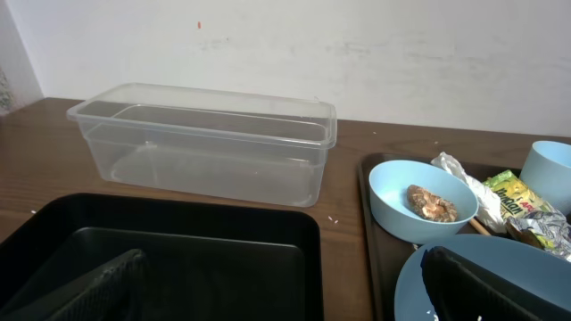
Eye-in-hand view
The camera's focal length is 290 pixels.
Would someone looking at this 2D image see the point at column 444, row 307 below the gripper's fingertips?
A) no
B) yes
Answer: B
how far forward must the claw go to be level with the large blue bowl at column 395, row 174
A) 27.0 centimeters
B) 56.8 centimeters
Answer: A
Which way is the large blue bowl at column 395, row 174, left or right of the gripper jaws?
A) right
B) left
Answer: A
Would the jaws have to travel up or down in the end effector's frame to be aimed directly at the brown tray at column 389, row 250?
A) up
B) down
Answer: B
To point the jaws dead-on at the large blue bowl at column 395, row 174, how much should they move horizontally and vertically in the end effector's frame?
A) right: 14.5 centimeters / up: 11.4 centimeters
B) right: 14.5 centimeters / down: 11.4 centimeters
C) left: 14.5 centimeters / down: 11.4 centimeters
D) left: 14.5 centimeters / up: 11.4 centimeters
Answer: B
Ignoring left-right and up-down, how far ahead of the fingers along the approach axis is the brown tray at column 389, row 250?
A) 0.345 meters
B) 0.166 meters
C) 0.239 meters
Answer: B
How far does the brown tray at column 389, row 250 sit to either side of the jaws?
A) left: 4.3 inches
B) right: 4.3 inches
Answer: B
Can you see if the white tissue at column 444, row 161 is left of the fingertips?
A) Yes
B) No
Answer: B
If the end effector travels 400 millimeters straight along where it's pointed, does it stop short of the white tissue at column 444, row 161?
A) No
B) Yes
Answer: A
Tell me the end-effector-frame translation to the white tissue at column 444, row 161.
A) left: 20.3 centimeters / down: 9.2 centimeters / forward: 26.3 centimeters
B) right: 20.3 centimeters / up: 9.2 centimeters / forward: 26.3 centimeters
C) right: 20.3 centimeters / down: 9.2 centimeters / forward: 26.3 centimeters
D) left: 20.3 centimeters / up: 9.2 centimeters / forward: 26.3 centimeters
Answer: C
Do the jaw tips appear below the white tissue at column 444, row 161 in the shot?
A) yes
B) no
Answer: A
